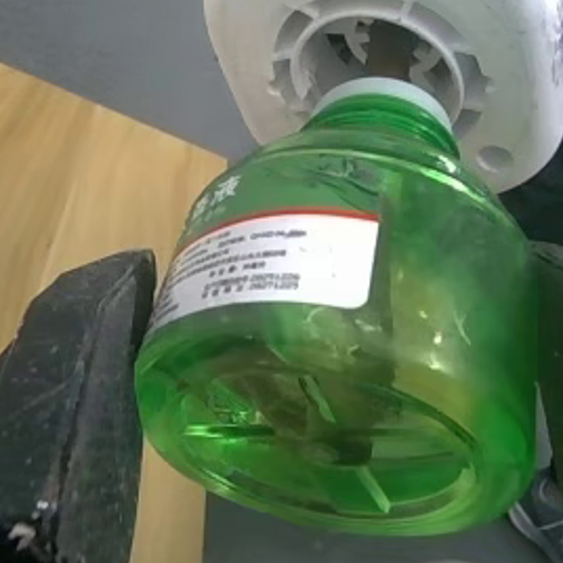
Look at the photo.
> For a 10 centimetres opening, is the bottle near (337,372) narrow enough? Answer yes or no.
yes
